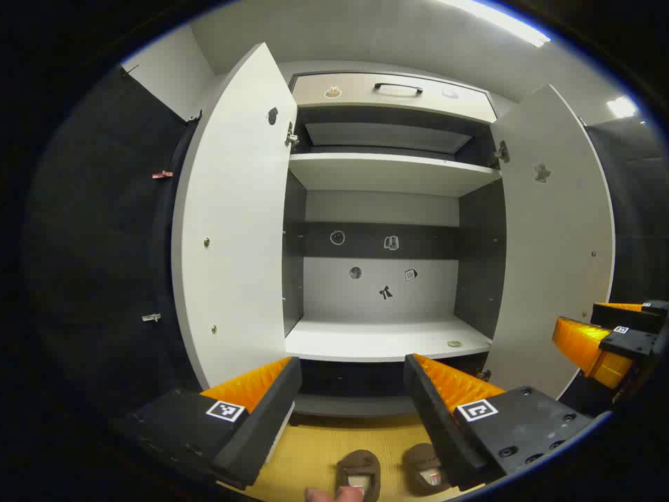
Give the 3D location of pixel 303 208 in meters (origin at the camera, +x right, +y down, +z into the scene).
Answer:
(-0.099, -0.150, 0.684)

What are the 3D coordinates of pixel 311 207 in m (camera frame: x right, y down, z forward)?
(-0.076, -0.163, 0.723)

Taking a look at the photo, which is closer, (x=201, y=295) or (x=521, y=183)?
(x=201, y=295)

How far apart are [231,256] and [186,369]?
1.119m

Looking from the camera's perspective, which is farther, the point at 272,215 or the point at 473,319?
the point at 473,319

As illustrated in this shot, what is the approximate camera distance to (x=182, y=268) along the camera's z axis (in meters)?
0.159

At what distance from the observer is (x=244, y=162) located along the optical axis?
0.824 ft

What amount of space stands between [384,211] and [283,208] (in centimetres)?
38.4

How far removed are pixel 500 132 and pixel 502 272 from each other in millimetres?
371

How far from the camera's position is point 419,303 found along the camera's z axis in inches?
26.92

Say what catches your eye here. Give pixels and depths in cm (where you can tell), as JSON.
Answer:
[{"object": "yellow floor", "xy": [318, 446]}, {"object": "shoe cabinet", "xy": [388, 342], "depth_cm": 47.0}]

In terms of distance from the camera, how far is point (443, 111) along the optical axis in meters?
0.384

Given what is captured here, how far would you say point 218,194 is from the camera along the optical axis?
20.6 cm

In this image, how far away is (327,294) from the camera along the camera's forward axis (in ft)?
2.328

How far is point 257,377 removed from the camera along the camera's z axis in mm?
109

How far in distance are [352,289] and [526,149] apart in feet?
2.127

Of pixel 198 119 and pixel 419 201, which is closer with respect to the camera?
pixel 419 201

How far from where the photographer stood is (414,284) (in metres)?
0.688
